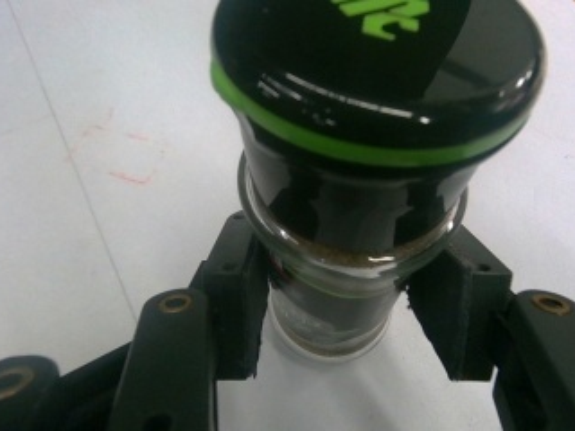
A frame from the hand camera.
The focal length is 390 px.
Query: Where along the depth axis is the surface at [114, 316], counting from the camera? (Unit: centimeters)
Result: Somewhere near 14.1 centimeters.
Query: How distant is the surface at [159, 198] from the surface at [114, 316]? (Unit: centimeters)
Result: Somewhere around 5.1 centimeters.
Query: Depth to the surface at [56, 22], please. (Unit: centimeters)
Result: It's roughly 23.1 centimeters from the lens.
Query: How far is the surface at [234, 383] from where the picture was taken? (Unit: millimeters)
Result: Looks like 128 millimeters.
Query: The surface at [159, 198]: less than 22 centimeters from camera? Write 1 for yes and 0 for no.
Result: 1
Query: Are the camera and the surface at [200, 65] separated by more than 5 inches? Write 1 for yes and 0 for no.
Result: 1
